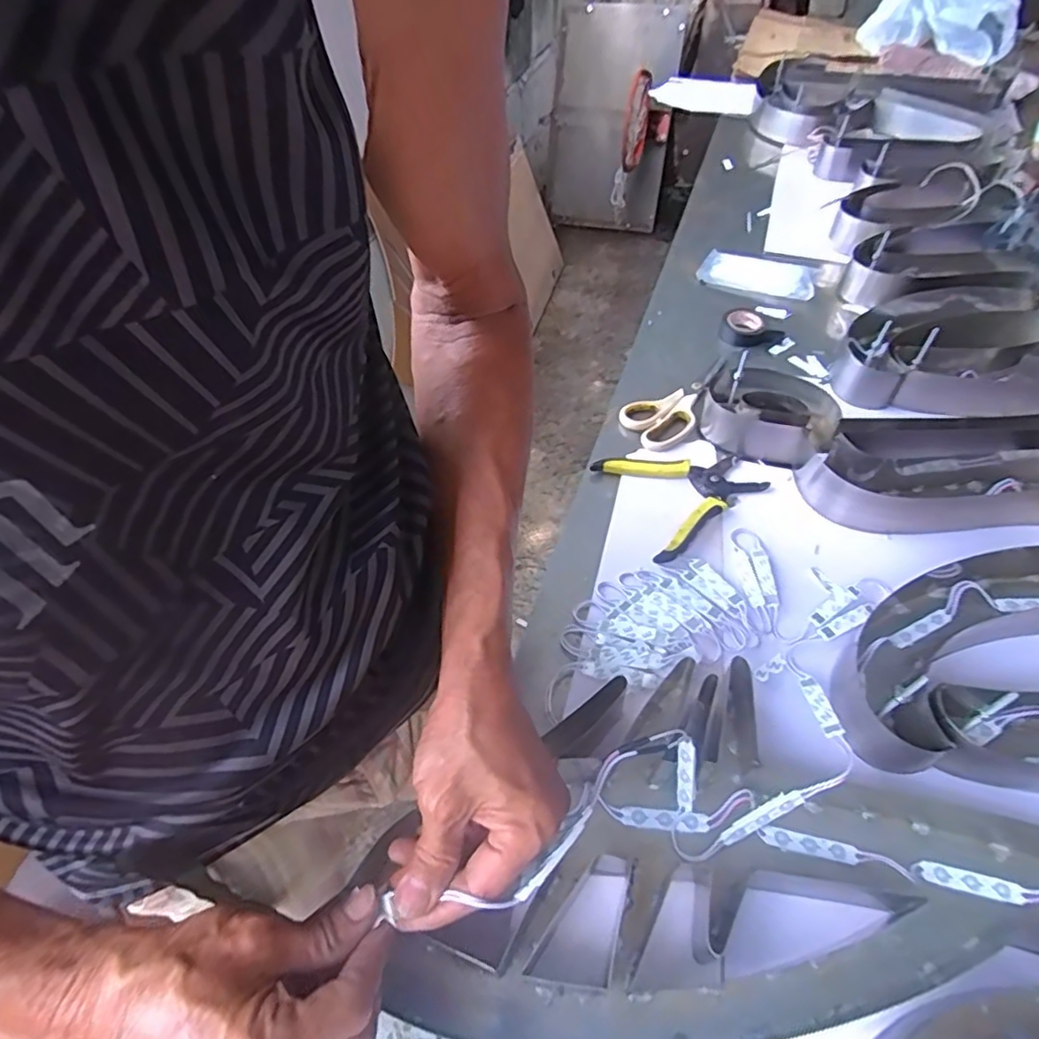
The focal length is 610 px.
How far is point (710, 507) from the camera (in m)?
0.601
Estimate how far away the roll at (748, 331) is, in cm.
78.7
